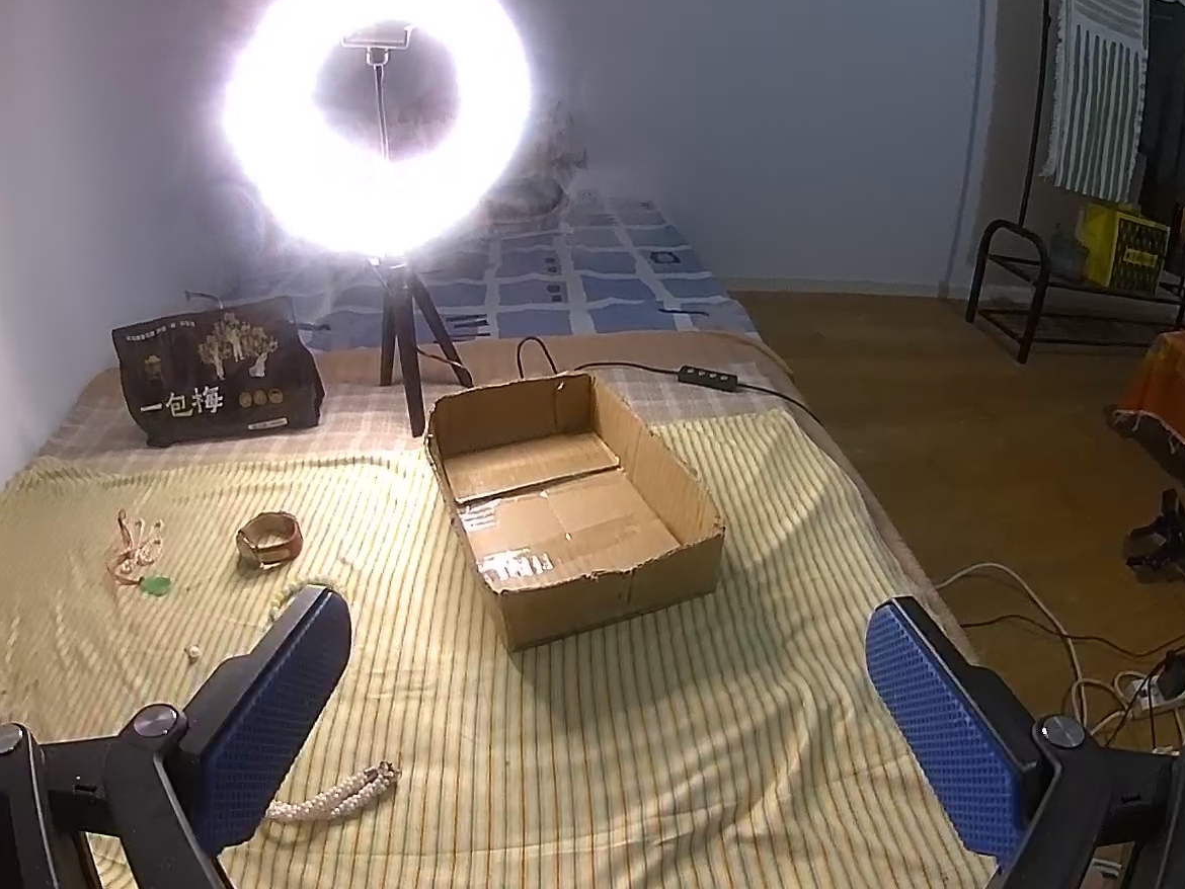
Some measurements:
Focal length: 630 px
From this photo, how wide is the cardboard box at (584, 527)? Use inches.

Somewhere near 7.4 inches.

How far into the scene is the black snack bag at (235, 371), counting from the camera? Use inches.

Maybe 23.6 inches.

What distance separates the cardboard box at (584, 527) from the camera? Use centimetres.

50.8 centimetres from the camera.

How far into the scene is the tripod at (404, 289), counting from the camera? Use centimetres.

I'd say 62.8 centimetres.

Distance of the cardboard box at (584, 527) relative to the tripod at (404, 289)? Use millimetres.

Just about 320 millimetres.

